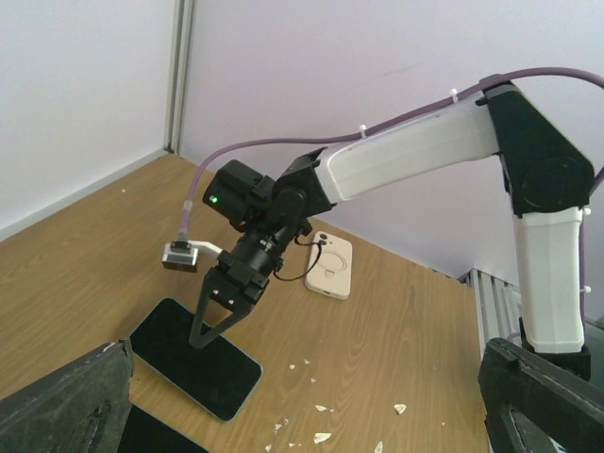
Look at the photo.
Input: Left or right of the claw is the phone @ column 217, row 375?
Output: Left, judging by the image.
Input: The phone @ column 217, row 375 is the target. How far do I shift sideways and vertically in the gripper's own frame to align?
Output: Shift 9.6 cm left and 25.8 cm down.
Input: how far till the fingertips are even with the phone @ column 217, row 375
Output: Estimated 23.8 cm.
